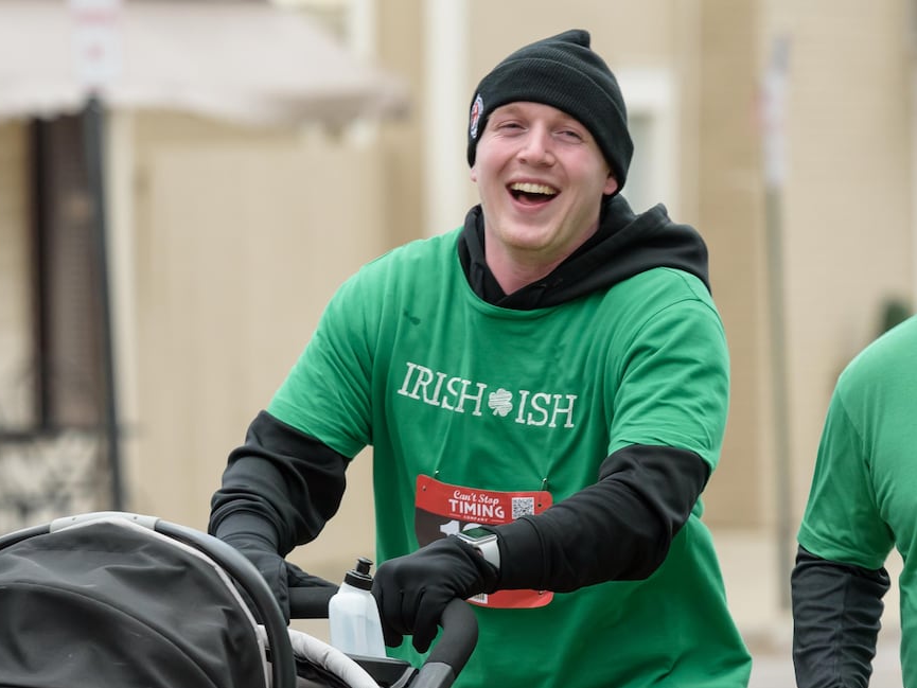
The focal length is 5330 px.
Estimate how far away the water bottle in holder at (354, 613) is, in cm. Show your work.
Opposite edges: (360, 557), (377, 657)
Physical span ≈ 14.6 cm
Apparent span = √((377 - 360)² + (657 - 557)²) = 101 px
Depth = focal length · physical span / apparent span = 5330 · 14.6 / 101 = 770.5 cm
